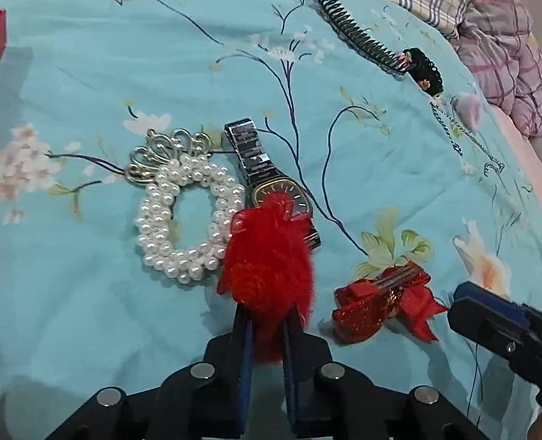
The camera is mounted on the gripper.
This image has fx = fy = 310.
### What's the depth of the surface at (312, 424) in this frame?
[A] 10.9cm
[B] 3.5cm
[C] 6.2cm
[C]

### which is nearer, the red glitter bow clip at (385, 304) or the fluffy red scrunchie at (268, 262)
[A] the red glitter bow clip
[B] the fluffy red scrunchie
[B]

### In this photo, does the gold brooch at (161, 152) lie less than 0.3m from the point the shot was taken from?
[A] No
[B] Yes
[B]

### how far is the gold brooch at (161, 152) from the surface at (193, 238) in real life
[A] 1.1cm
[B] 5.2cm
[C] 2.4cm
[B]

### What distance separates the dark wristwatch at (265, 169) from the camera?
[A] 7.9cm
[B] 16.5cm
[B]

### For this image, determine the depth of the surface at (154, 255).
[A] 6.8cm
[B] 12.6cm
[B]

